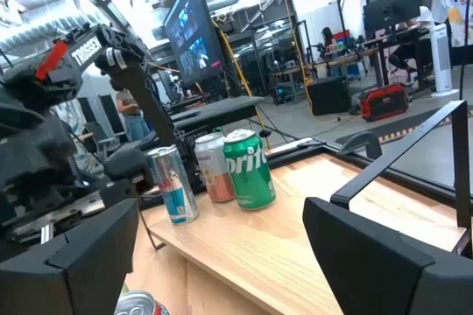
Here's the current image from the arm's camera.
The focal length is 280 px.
Q1. Question for the scene: gripper goes 0.7 meters ahead in its facing direction — is the green Sprite can at (243,151) still beyond it?
A: Yes
B: No
A1. B

Q2. How far to go forward till I'm level with the red can at (210,143)?
A: 0.559 meters
B: 0.806 meters
C: 0.387 meters
A2. C

Q3. How much lateral travel brings the tool tip in line with the green Sprite can at (243,151)?
A: left by 0.060 meters
B: right by 0.060 meters
A3. B

Q4. gripper axis vs the red can at (210,143): inside 0.04 meters?
A: No
B: Yes
A4. A

